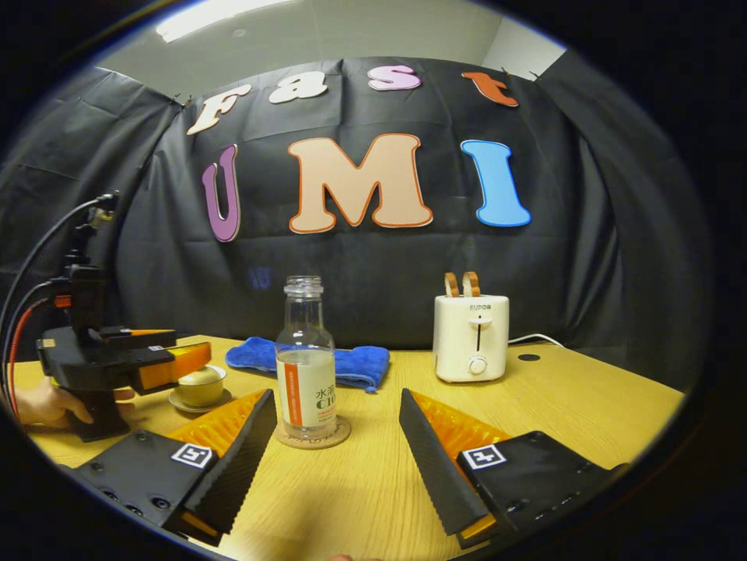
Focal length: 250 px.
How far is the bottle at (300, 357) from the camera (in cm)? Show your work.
Actual size: about 5.8 cm
Edges: (276, 358), (333, 356)
Size in pixels = sqrt((333 - 276)^2 + (358 - 356)^2) = 57 px
Distance = focal length * actual size / size in pixels = 250 * 5.8 / 57 = 25.4 cm
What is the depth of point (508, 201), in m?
0.521
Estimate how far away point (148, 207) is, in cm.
79.9
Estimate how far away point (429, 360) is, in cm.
54.9
